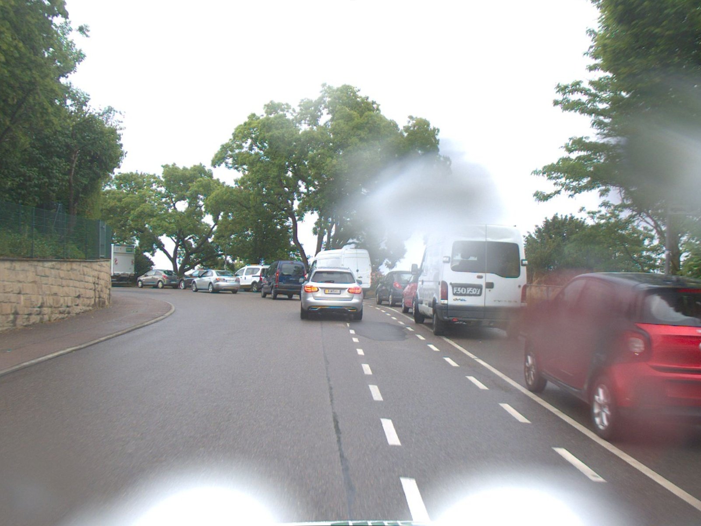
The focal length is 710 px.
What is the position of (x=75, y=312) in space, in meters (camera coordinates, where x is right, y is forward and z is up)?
(-8.19, 21.03, -1.40)

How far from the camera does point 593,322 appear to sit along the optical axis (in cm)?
740

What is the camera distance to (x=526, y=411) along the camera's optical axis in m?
7.82

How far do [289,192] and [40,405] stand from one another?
42127 millimetres

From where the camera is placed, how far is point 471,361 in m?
11.8

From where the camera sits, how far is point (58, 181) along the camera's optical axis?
21226 millimetres

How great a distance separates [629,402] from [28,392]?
715 cm

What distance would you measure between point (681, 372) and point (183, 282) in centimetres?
5136

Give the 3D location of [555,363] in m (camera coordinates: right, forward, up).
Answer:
(2.45, 8.43, -1.14)

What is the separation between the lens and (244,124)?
4993cm

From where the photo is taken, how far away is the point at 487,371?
35.2ft

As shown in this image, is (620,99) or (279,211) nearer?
(620,99)

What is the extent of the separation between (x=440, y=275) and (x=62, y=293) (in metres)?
11.1

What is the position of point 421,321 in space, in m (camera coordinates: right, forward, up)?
(1.99, 19.72, -1.56)

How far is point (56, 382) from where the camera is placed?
31.8 feet

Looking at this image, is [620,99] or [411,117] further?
[411,117]

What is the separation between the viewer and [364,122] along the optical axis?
44.5 metres

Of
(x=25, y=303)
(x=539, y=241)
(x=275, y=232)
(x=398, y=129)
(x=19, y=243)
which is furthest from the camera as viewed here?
(x=275, y=232)

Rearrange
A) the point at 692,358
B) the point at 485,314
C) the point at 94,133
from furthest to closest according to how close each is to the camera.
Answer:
the point at 94,133 > the point at 485,314 > the point at 692,358

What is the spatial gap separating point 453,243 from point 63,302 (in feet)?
37.2

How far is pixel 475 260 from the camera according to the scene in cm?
1871

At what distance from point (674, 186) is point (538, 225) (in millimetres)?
33115

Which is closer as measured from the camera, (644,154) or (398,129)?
(644,154)
